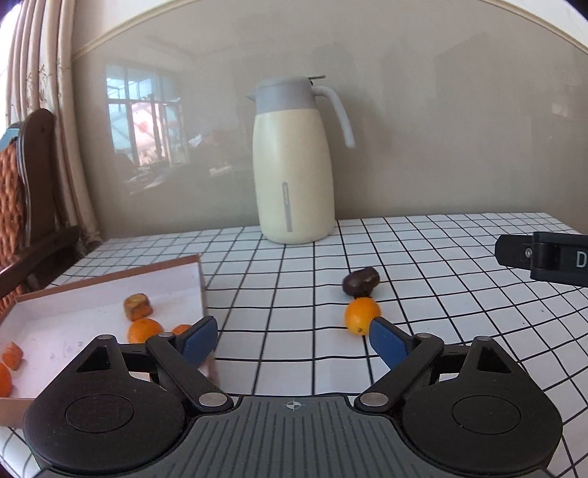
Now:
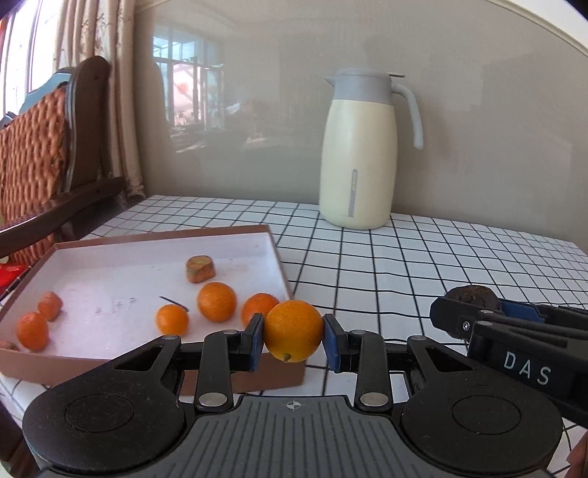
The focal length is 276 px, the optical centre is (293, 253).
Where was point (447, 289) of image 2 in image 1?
[396, 290]
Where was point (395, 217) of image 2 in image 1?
[344, 223]
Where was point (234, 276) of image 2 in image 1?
[172, 310]
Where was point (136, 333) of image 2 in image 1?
hidden
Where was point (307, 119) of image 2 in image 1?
[240, 140]
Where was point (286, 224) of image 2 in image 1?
[228, 250]
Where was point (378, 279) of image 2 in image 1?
[317, 293]
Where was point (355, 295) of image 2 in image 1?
[290, 313]
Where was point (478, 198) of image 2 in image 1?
[432, 187]
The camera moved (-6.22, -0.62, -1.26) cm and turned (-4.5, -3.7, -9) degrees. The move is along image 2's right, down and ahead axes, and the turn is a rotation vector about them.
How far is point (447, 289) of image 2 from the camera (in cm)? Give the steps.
Same point in image 1: (396, 290)
Lens distortion: too large to triangulate
Depth by eye ≈ 30.4 cm
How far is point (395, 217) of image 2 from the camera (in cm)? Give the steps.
Same point in image 1: (344, 223)
Lens distortion: too large to triangulate
Depth by eye ≈ 51.0 cm
